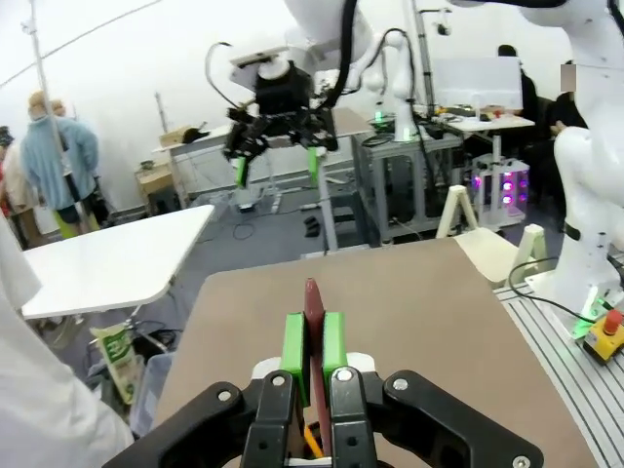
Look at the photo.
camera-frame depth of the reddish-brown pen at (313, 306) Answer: roughly 14.7 centimetres
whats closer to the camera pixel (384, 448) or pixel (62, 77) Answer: pixel (384, 448)
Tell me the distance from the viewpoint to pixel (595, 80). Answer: roughly 42.1 centimetres
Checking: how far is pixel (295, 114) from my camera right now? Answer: roughly 44.5 centimetres
